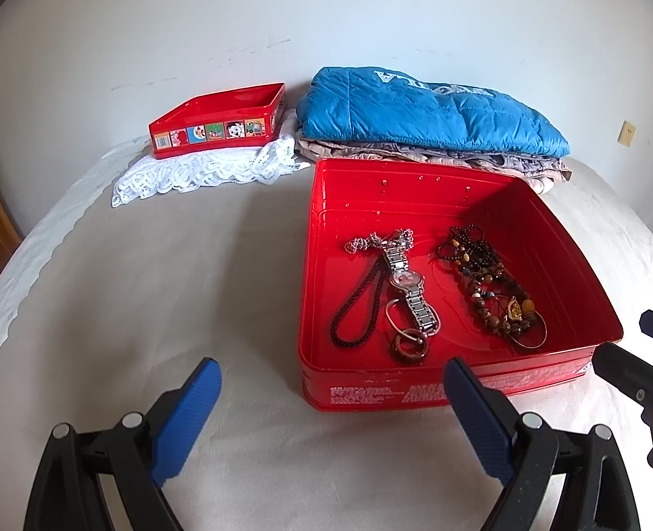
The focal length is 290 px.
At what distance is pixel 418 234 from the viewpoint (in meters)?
0.307

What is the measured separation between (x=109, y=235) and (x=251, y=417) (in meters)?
0.329

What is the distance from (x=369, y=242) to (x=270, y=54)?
1.764 ft

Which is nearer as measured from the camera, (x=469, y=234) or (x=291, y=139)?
(x=469, y=234)

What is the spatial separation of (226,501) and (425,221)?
1.083 feet

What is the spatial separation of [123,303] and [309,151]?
0.331m

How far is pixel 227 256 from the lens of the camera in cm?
28.2

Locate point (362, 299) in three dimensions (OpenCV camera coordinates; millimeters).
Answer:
(30, 28, 243)

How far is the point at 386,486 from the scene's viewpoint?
0.138 metres

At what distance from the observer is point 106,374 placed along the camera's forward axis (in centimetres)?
18.4

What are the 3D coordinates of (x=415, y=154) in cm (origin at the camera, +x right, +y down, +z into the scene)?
(13.1, -16.7, 39.6)

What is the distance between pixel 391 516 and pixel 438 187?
1.041 feet

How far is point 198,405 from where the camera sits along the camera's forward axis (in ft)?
0.263

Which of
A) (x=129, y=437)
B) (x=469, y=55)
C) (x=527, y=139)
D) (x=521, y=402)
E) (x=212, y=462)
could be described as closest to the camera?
(x=129, y=437)

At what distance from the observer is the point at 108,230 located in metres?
0.332

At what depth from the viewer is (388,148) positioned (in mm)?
392

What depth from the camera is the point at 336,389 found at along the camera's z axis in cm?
14.4

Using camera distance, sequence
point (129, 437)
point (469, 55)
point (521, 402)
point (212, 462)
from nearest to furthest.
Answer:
1. point (129, 437)
2. point (212, 462)
3. point (521, 402)
4. point (469, 55)

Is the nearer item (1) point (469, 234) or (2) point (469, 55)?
(1) point (469, 234)

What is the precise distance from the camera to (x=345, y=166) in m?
0.292

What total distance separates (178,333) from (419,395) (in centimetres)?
19.3

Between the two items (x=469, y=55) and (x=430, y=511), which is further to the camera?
(x=469, y=55)

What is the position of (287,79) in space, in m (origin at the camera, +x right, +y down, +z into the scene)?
(-0.090, -0.428, 0.564)
